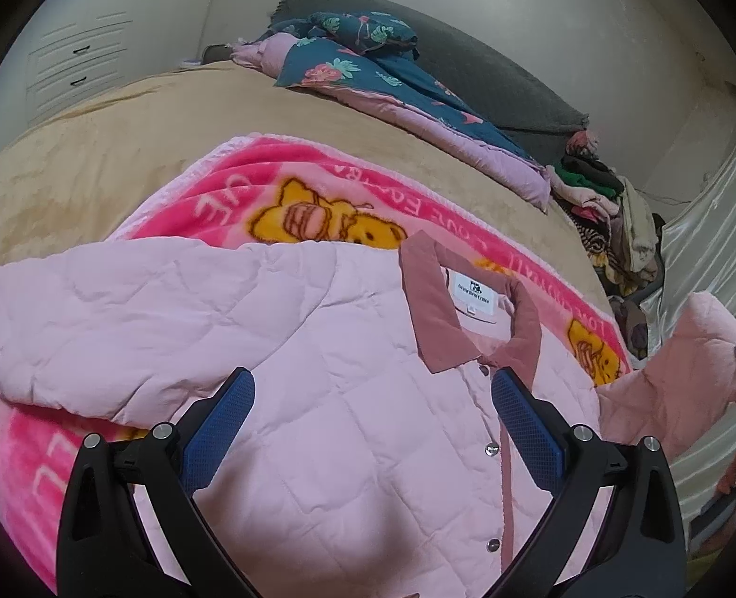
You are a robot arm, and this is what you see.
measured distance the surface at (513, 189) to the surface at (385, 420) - 109.9 cm
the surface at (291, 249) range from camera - 29.2 cm
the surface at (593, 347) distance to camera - 47.9 cm
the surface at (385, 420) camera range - 22.3 cm
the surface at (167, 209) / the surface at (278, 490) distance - 32.1 cm
